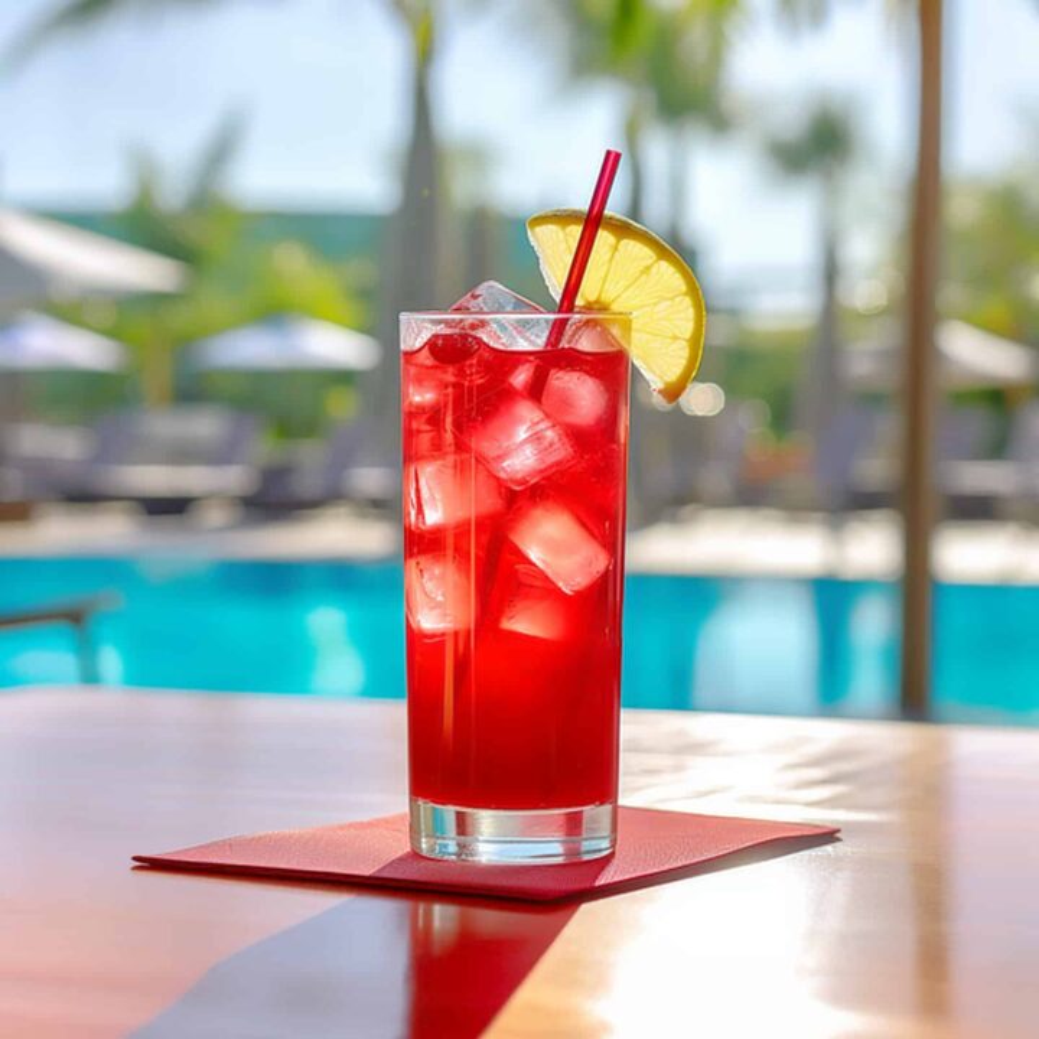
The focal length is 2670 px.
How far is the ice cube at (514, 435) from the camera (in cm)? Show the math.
Endpoints: (492, 406), (555, 473)
True size ≈ 2.6 cm
Size in pixels = √((555 − 492)² + (473 − 406)²) = 92 px
Depth = focal length × true size / size in pixels = 2670 × 2.6 / 92 = 75.5 cm
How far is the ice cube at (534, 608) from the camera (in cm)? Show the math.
Endpoints: (499, 622), (570, 622)
True size ≈ 2.0 cm
Size in pixels = 570 − 499 = 71 px
Depth = focal length × true size / size in pixels = 2670 × 2.0 / 71 = 75.2 cm
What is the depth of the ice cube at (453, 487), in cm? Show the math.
Endpoints: (403, 491), (504, 492)
True size ≈ 2.9 cm
Size in pixels = √((504 − 403)² + (492 − 491)²) = 101 px
Depth = focal length × true size / size in pixels = 2670 × 2.9 / 101 = 76.7 cm
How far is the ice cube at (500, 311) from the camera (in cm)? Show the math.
Endpoints: (460, 298), (543, 344)
True size ≈ 2.7 cm
Size in pixels = √((543 − 460)² + (344 − 298)²) = 95 px
Depth = focal length × true size / size in pixels = 2670 × 2.7 / 95 = 75.9 cm
